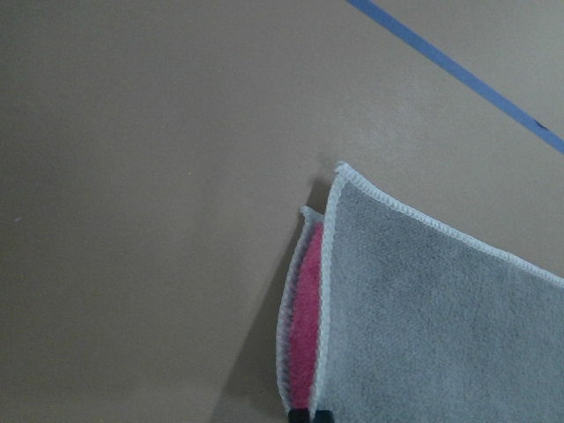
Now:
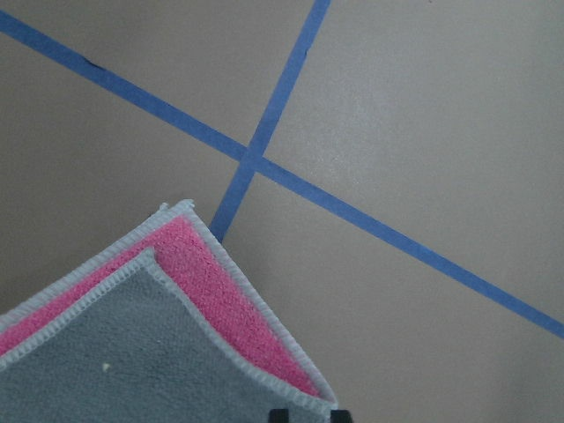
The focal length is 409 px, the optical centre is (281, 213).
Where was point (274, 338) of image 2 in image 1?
out of view
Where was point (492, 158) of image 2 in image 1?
out of view
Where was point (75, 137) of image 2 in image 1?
[545, 186]
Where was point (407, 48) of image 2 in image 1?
out of view
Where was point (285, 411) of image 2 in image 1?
out of view
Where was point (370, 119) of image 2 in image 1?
out of view
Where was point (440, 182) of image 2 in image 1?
out of view
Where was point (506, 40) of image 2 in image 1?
out of view
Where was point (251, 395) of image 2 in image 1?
out of view
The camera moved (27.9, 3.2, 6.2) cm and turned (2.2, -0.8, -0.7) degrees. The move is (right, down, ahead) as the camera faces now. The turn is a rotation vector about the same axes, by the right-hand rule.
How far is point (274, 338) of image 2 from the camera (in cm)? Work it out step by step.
Match in image 1: out of view, so can't triangulate
Depth by eye ≈ 21.3 cm
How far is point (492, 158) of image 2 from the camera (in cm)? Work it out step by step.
Match in image 1: out of view, so can't triangulate
Depth by eye ≈ 30.1 cm
